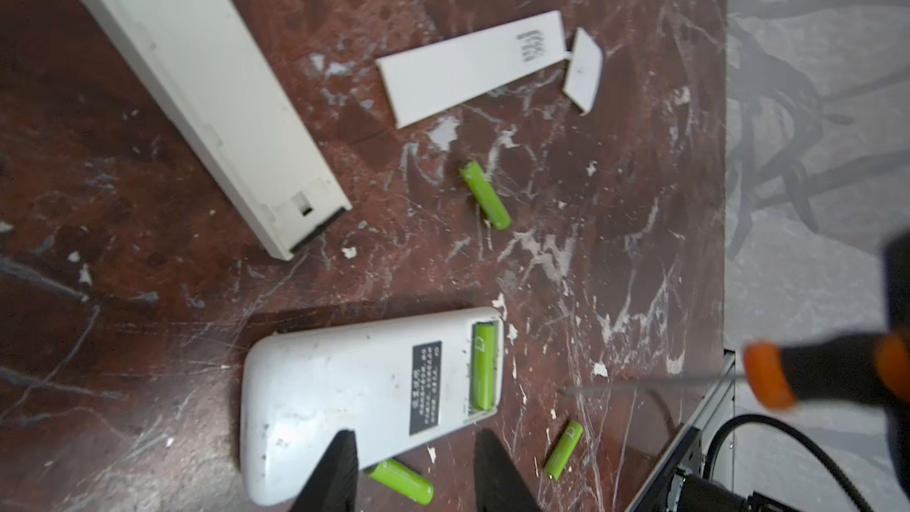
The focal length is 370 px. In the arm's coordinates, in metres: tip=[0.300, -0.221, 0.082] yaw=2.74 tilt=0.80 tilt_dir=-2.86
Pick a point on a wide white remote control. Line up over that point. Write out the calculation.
Wide white remote control: at (348, 398)
Going straight down, the gripper lands at: (319, 389)
Gap right in the image ≈ 0.013 m
Gap up in the image ≈ -0.007 m
Image right, in the arm's axes = (cos(yaw), sin(yaw)) = (cos(2.74), sin(2.74)) = (-0.920, 0.391)
Image up, in the arm's axes = (-sin(yaw), cos(yaw)) = (-0.391, -0.920)
Move = gap right × image right + gap up × image up = 0.013 × (-0.920, 0.391) + (-0.007) × (-0.391, -0.920) = (-0.009, 0.012) m
New position = tip + move = (0.300, -0.221) + (-0.009, 0.012) = (0.291, -0.209) m
Distance to move = √((-0.009)² + 0.012²) = 0.015 m
Lined up before the move (within 0.02 m)? 0.015 < 0.02, so yes
